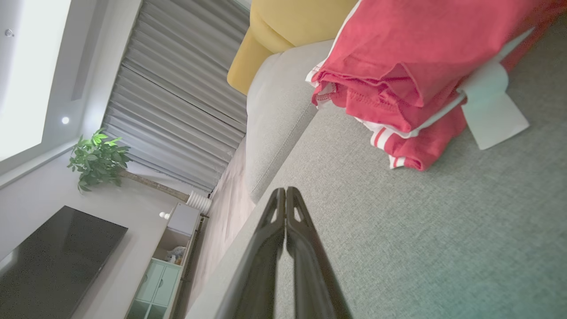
Operator: does the camera sit more than 100cm from the spot at pixel (49,79)
Robot: yes
Operator: Looking at this photo, what's the depth of the spot at pixel (496,155), in cm?
Robot: I'd estimate 11.9cm.
Operator: Depth estimate for the spot at pixel (132,39), please. (Unit: cm)
Robot: Looks like 293.3cm.
Operator: Estimate how far from the lens the spot at pixel (386,299) is. (Unit: cm)
Robot: Roughly 13.6cm.
Operator: What's the depth of the spot at pixel (291,103) in this frame, in cm?
Robot: It's about 62.3cm away.
